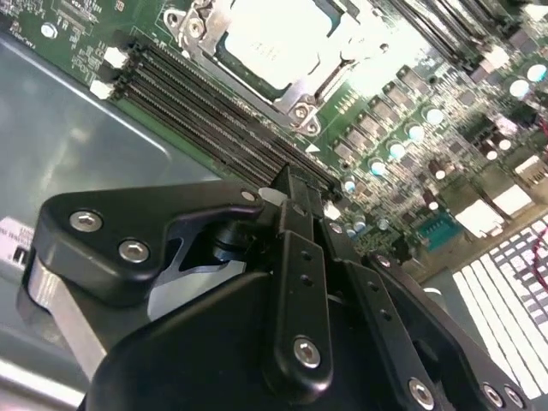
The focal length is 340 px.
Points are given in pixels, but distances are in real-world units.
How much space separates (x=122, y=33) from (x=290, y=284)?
158mm

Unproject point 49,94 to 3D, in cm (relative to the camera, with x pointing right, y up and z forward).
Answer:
(-13.0, 6.3, 19.6)

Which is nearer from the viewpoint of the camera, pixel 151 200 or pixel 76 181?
pixel 151 200

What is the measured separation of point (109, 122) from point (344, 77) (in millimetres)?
139

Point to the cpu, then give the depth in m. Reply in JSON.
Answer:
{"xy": [272, 33], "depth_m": 0.169}

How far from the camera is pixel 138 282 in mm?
69

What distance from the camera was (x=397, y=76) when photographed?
18.2 cm

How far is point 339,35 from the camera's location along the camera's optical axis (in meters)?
0.169

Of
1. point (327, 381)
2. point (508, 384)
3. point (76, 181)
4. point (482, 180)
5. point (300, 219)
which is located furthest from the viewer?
point (76, 181)

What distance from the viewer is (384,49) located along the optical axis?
17.5 centimetres

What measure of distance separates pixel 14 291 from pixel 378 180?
0.632ft

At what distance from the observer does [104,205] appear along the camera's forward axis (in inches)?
3.17

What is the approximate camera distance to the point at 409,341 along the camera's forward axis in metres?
0.080

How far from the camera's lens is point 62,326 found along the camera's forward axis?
0.072m

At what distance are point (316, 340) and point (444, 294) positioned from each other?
0.169 meters

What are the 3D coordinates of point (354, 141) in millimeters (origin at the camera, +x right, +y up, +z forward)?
(48, 36, 198)

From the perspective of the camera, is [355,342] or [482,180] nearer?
[355,342]

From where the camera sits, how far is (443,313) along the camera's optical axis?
10.6 cm
